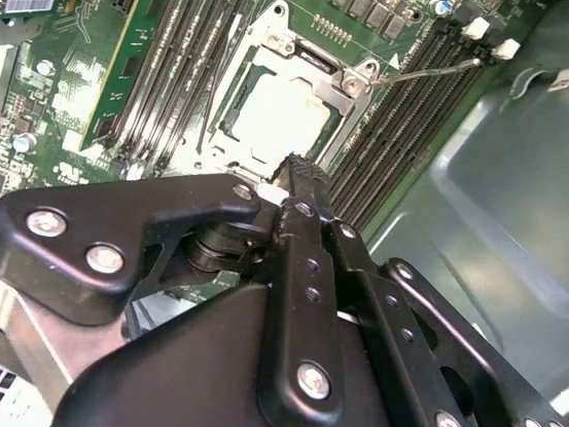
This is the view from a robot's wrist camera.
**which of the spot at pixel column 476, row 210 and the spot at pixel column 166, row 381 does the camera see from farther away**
The spot at pixel column 476, row 210

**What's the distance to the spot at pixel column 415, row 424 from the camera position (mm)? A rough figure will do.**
66 millimetres

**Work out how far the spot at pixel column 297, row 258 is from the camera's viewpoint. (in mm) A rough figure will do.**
92 millimetres

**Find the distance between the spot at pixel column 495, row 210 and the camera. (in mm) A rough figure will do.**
188 millimetres

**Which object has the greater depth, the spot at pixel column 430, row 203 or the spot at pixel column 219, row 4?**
The spot at pixel column 430, row 203

